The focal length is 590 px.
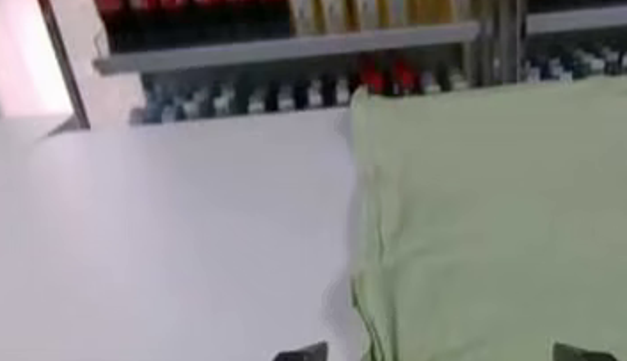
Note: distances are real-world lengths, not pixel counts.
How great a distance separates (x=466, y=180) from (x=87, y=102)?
170.6cm

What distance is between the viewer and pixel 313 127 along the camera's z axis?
58.6 centimetres

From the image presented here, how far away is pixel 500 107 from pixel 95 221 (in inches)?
14.58

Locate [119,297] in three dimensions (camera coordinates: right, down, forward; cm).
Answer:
(-11.0, 6.8, 35.4)

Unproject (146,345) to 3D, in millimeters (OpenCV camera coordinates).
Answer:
(-84, 85, 310)

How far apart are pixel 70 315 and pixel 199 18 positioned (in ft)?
3.794

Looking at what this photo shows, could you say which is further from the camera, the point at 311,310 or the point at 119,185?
the point at 119,185

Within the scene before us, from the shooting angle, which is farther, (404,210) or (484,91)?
(484,91)

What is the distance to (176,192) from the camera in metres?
0.483

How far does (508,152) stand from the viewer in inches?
18.40

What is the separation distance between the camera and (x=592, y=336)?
255 millimetres

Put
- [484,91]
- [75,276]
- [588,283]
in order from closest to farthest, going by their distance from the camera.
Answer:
[588,283], [75,276], [484,91]

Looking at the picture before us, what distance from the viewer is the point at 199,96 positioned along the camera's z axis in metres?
1.505

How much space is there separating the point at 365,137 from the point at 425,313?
25.8 centimetres

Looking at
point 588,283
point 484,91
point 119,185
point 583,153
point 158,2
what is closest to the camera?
point 588,283

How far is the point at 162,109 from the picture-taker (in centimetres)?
156.7

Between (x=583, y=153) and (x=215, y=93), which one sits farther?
(x=215, y=93)

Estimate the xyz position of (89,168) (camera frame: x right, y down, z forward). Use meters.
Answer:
(-0.195, -0.010, 0.557)

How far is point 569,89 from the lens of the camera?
587mm

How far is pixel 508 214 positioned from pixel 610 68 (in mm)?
1235

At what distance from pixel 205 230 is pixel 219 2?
1.061 metres

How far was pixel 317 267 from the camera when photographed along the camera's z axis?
0.353 meters

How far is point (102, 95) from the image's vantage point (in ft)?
6.242
